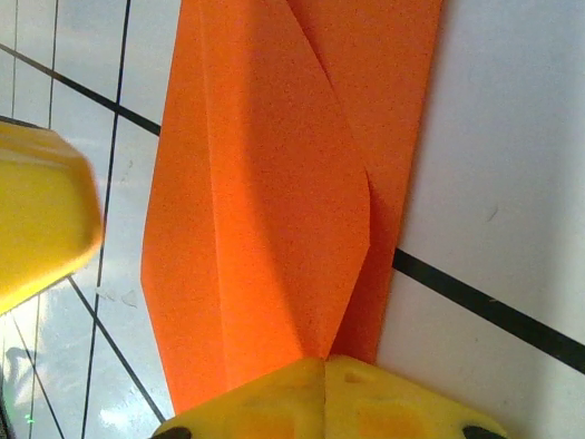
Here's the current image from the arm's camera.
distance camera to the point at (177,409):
14.9 centimeters
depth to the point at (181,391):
14.5 centimeters
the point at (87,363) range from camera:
22.7 centimeters
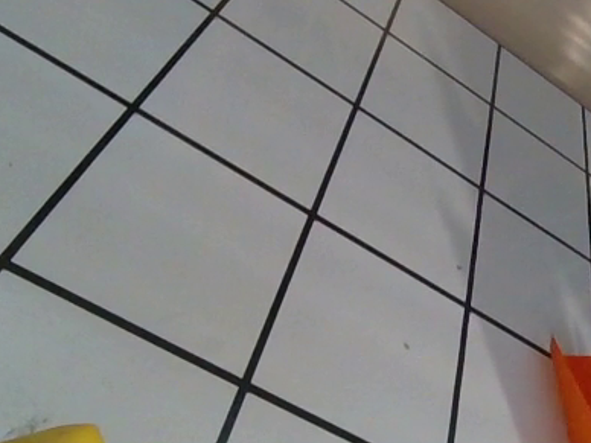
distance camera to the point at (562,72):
54.7 centimeters
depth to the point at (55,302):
22.6 centimeters
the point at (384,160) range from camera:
35.7 centimeters
